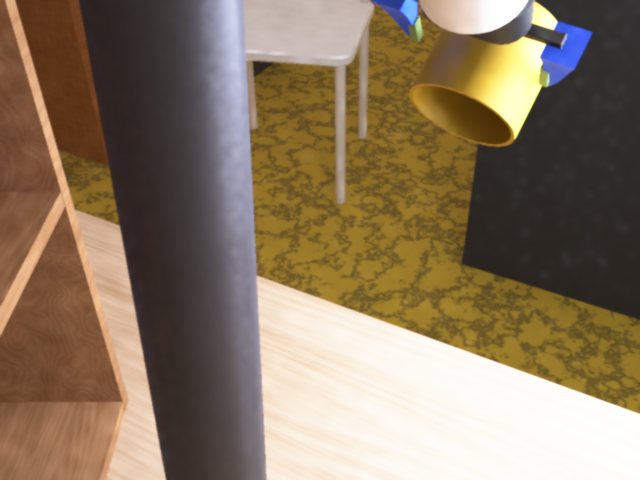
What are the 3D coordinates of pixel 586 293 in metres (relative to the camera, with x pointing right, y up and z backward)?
(0.646, -0.130, -1.741)

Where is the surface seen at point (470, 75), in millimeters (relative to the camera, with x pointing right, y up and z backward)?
(106, 115, -504)

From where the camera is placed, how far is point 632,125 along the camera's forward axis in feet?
4.781

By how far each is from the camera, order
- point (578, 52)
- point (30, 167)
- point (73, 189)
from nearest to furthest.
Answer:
1. point (578, 52)
2. point (30, 167)
3. point (73, 189)

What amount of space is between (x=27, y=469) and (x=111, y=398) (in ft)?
0.321

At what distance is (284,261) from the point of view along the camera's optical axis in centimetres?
191.0

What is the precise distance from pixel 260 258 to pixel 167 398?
1.614m

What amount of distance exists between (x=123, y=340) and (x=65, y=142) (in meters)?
1.708

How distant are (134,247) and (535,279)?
64.73 inches

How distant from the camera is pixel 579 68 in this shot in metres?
1.446

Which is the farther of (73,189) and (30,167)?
(73,189)

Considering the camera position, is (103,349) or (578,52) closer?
(578,52)

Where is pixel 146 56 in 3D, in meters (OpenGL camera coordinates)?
(-0.053, 0.056, -0.218)

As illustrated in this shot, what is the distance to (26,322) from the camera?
2.125 feet

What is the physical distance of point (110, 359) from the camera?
2.220ft

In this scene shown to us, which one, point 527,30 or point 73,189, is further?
point 73,189

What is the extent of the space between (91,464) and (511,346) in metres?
1.190

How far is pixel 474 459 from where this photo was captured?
672 millimetres

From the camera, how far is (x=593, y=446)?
680 mm

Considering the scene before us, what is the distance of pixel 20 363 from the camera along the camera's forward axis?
0.682m

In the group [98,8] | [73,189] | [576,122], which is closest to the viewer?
[98,8]

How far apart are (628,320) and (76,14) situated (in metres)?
1.663

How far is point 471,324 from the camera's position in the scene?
1713 mm
